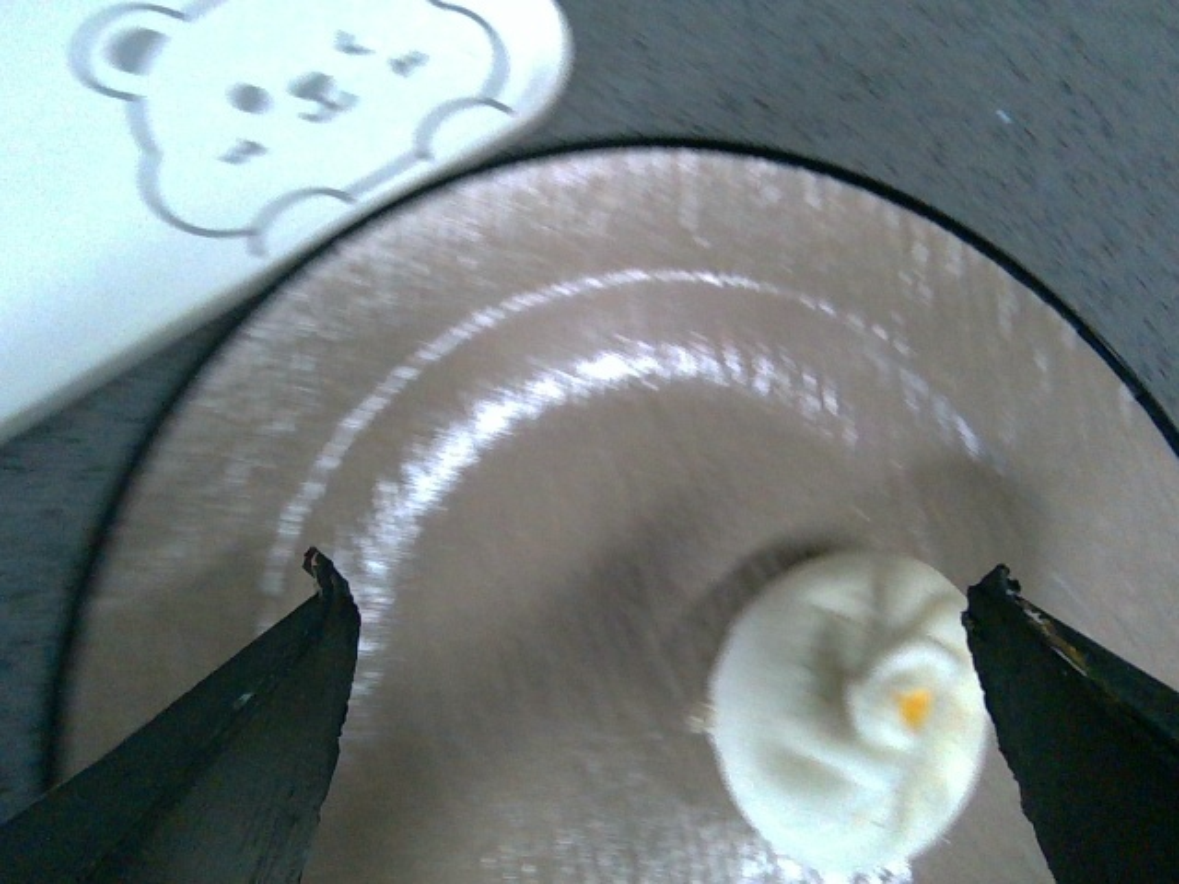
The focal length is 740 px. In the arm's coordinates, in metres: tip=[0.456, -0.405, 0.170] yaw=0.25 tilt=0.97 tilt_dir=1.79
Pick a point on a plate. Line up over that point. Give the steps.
Plate: pixel (592, 387)
Spot straight below the gripper: (612, 673)
Gap right in the image: about -0.006 m
Gap up in the image: about 0.060 m
Image right, in the arm's axes = (cos(yaw), sin(yaw)) = (cos(0.25), sin(0.25)) = (0.969, 0.247)
Image up, in the arm's axes = (-sin(yaw), cos(yaw)) = (-0.247, 0.969)
Move = gap right * image right + gap up * image up = -0.006 * (0.969, 0.247) + 0.060 * (-0.247, 0.969) = (-0.021, 0.057) m
Goal = tip + move = (0.456, -0.405) + (-0.021, 0.057) = (0.435, -0.348) m
Length of the move = sqrt((-0.021)^2 + 0.057^2) = 0.061 m
Lined up already (within 0.02 m)? 0.061 >= 0.02, so no
